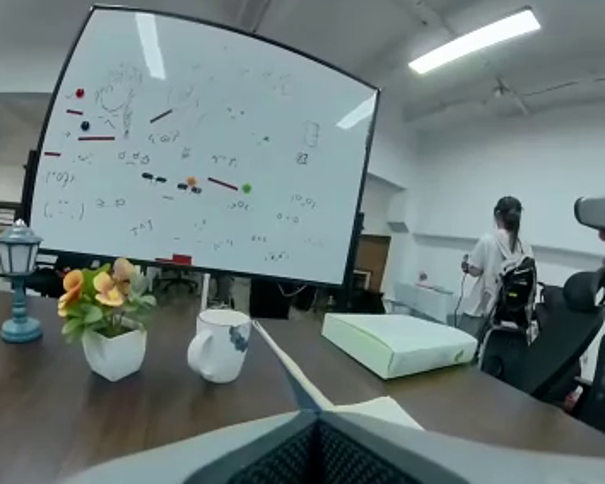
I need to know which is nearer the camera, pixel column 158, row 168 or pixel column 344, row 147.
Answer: Pixel column 158, row 168
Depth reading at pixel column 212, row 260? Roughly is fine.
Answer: Approximately 0.9 m
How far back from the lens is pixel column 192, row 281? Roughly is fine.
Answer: Approximately 3.8 m
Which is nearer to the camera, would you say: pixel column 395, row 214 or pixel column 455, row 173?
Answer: Pixel column 455, row 173
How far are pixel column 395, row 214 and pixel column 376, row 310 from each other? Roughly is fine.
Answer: Approximately 1.5 m
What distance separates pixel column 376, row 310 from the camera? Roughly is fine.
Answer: Approximately 3.7 m
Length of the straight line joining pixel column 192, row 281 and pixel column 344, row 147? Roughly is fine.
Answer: Approximately 3.4 m
